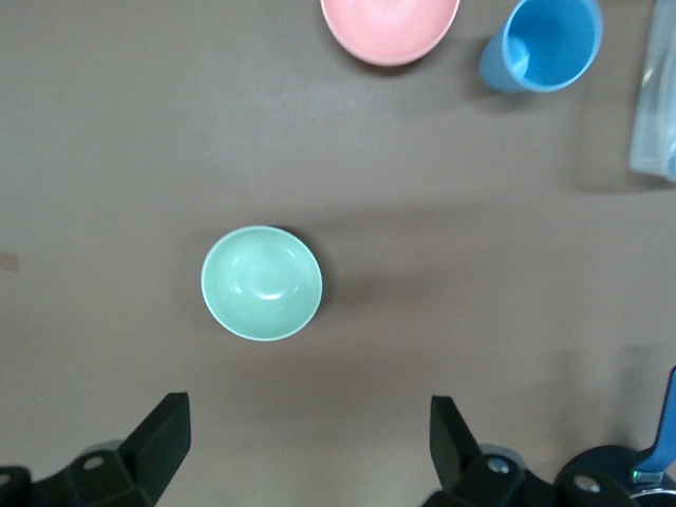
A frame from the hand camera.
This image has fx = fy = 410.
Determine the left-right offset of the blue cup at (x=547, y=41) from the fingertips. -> Right: 222mm.
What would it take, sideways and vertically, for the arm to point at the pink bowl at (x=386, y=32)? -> Right: 62mm, then up: 263mm.
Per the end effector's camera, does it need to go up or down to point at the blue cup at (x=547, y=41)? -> Up.
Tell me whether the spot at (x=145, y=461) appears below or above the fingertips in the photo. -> Below.
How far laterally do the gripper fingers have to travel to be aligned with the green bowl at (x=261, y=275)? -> Left: 83mm.
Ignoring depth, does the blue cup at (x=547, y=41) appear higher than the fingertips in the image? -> Yes.
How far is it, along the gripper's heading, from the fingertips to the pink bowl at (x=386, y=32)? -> Around 297mm.
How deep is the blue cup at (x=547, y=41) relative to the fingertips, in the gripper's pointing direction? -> Around 271mm.
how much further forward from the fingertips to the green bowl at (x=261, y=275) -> Around 340mm.
